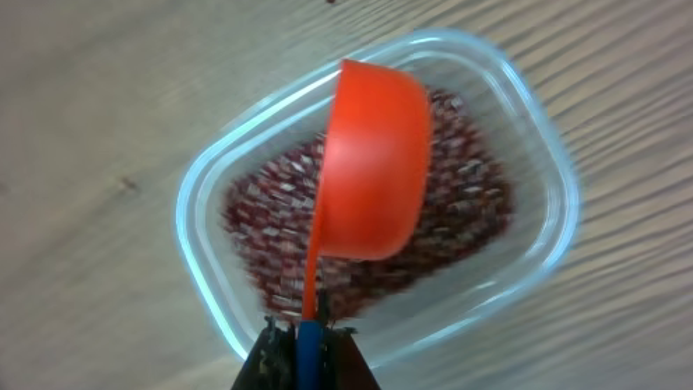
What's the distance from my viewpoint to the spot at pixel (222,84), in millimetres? 264mm.
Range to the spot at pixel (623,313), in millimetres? 252mm.
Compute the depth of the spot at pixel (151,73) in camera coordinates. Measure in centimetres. 26.6cm.
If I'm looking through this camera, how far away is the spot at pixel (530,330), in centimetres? 25.5cm.
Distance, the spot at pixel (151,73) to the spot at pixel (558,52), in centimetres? 23.5cm.
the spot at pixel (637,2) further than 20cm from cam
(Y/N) Y.
